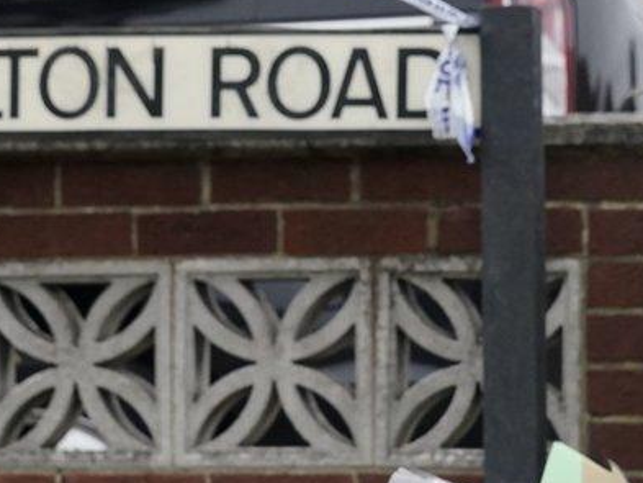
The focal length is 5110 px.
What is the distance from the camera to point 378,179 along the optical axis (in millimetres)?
9901

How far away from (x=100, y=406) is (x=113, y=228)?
0.36 metres

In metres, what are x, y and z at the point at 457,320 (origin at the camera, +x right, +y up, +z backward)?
(0.26, -0.15, -9.79)

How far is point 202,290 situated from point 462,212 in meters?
0.54

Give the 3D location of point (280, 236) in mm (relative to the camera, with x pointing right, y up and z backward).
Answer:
(-79, 10, -9915)

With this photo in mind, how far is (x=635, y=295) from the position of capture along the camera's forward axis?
9.81 metres

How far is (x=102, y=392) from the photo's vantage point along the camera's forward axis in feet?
32.8

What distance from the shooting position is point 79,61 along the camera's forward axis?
9.35 metres

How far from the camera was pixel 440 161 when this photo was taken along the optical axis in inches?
390

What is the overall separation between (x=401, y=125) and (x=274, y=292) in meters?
0.80

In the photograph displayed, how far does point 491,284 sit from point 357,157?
2.54 feet

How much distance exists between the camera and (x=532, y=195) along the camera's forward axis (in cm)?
925

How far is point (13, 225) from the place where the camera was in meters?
10.1

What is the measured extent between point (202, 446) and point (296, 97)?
954 mm

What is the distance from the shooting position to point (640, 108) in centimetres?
1040

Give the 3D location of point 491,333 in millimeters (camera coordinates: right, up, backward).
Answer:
(307, -165, -9203)

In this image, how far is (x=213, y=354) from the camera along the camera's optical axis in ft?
33.1

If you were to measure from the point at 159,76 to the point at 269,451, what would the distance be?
35.5 inches
